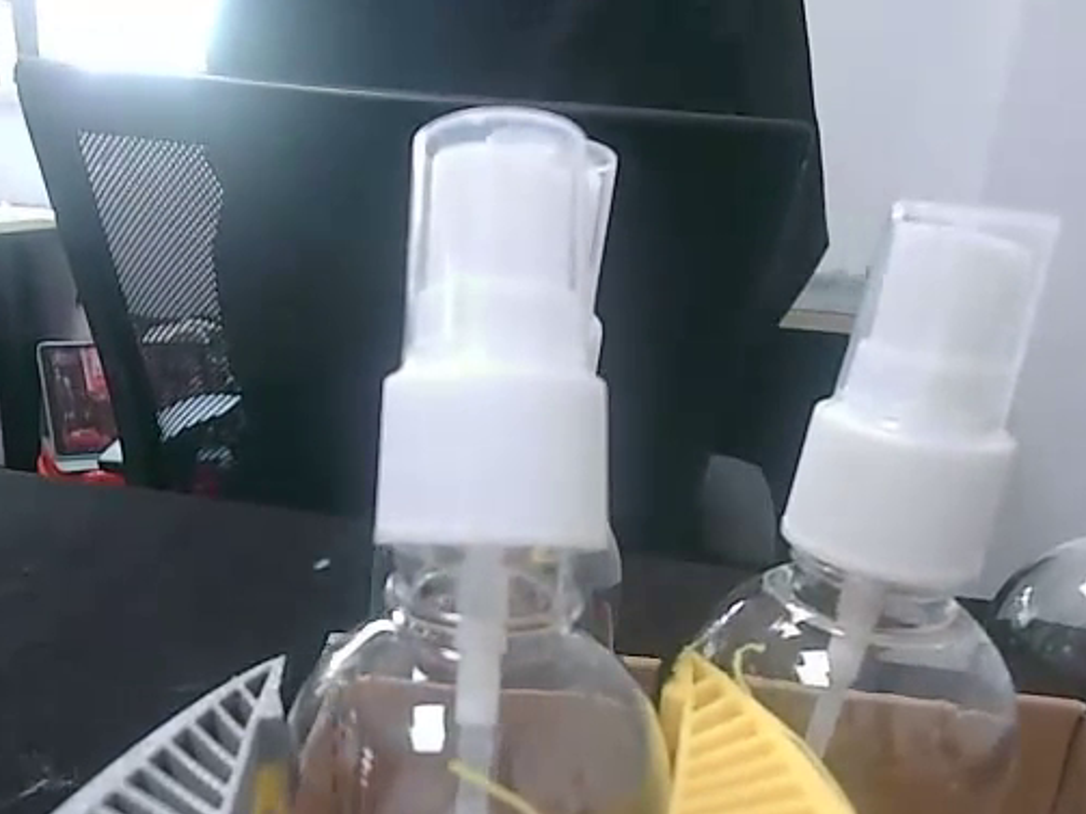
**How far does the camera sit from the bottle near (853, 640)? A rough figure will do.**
Approximately 0.12 metres.

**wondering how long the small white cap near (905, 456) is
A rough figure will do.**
Approximately 0.04 metres.

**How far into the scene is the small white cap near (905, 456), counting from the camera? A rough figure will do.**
Approximately 0.11 metres.

